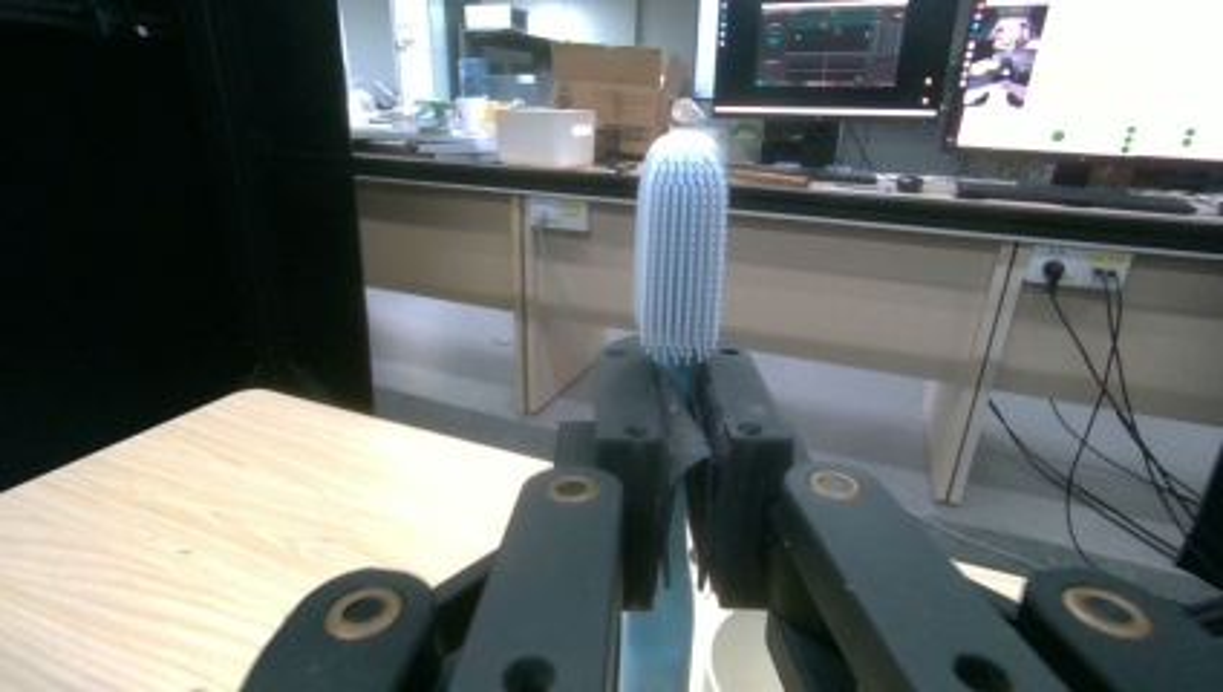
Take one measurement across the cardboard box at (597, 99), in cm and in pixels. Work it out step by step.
Actual size ~ 34.8 cm
Endpoints: (555, 97), (670, 103)
Size in pixels = sqrt((670 - 555)**2 + (103 - 97)**2) = 115 px
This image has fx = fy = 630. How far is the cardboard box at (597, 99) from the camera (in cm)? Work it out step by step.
Distance = focal length * actual size / size in pixels = 630 * 34.8 / 115 = 190.6 cm
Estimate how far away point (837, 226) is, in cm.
138.9
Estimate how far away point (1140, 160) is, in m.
1.400
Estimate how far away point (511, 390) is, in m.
2.080
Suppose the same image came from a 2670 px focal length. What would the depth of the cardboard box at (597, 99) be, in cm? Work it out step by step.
Distance = focal length * actual size / size in pixels = 2670 * 34.8 / 115 = 808.0 cm
